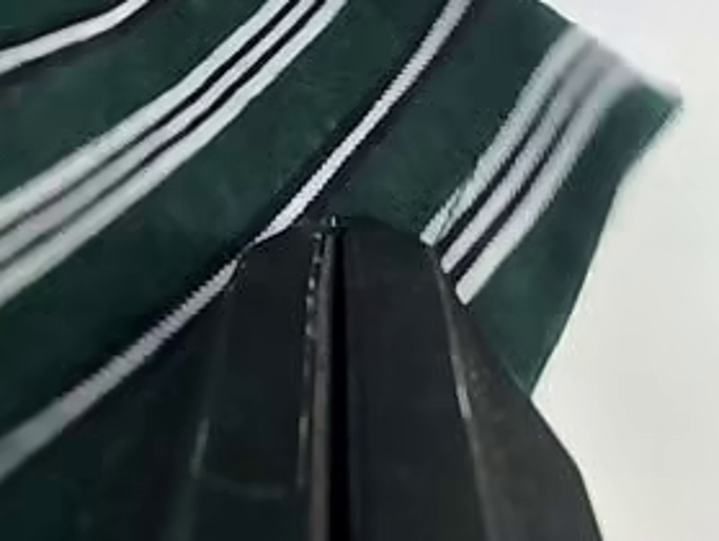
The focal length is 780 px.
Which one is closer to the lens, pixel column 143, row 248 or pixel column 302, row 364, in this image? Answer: In the depth comparison of pixel column 143, row 248 and pixel column 302, row 364, the closer one is pixel column 302, row 364.
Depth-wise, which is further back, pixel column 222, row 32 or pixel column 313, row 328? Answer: Depth comparison of pixel column 222, row 32 and pixel column 313, row 328: the farther is pixel column 222, row 32.
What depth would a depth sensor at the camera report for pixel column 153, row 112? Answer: From where the picture was taken, pixel column 153, row 112 is about 9.8 centimetres away.
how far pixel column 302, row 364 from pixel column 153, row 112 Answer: The Euclidean distance from pixel column 302, row 364 to pixel column 153, row 112 measures 5.0 centimetres.
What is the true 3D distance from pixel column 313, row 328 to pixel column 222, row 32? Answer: As the crow flies, pixel column 313, row 328 to pixel column 222, row 32 is 5.5 centimetres.
